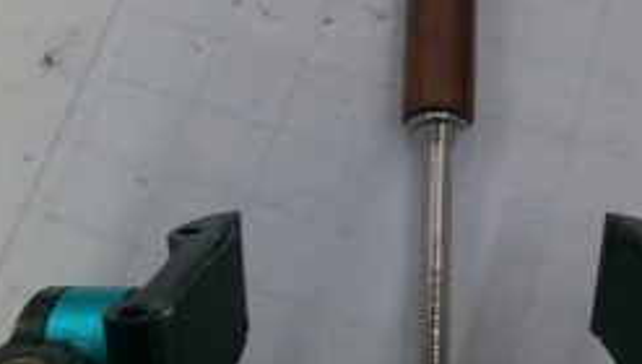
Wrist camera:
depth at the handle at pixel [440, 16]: 13.3 cm
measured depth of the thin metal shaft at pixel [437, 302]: 12.9 cm
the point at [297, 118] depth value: 14.7 cm
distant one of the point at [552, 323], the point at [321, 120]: the point at [321, 120]
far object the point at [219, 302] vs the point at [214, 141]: the point at [214, 141]
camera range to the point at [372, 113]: 14.5 cm
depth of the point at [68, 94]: 15.6 cm
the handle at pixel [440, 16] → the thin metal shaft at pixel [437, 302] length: 6.7 cm
